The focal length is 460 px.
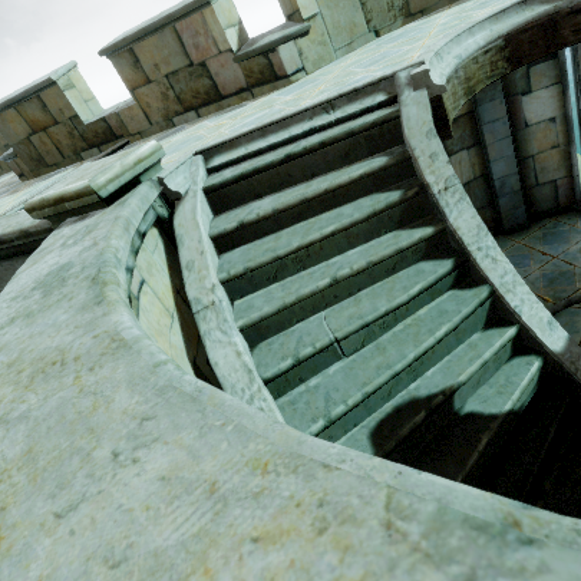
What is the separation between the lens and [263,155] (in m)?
4.61

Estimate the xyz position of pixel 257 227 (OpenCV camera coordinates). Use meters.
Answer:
(-0.29, -0.60, 4.33)

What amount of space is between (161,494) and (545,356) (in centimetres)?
347

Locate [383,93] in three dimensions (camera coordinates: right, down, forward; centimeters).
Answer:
(88, -185, 417)

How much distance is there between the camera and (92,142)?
9.09 metres

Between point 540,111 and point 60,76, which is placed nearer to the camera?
point 540,111

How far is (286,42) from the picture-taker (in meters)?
6.51

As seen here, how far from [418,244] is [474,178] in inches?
219

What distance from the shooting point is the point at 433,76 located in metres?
4.09

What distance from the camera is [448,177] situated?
378 centimetres

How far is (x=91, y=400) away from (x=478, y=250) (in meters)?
3.14

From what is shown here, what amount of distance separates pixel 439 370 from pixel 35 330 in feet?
9.10

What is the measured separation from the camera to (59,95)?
28.4ft

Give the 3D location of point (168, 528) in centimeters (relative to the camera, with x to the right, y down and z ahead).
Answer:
(-25, 51, 104)

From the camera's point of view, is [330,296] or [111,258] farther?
[330,296]

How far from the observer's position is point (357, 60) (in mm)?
6057

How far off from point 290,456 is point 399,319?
2.93 meters

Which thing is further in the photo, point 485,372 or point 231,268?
point 231,268

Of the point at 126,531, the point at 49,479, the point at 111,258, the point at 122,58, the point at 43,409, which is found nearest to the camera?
the point at 126,531

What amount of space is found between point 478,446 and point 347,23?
6.38 m

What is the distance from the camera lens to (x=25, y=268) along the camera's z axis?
3.50 meters

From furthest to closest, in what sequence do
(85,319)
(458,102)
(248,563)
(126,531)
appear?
1. (458,102)
2. (85,319)
3. (126,531)
4. (248,563)

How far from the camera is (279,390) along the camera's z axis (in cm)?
377
